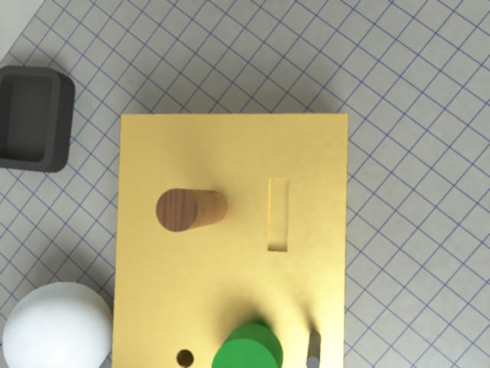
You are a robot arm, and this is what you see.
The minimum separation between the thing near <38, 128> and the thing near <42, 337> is 7.9 cm.
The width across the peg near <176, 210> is 2.0 cm.
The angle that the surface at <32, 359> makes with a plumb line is 80 degrees.
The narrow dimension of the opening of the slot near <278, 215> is 1.1 cm.
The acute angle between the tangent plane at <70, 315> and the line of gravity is 39 degrees.
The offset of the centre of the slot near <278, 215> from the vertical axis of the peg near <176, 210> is 3.9 cm.
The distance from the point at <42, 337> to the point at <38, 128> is 15.2 cm.
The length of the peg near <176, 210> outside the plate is 6.1 cm.
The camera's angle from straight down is 11 degrees.
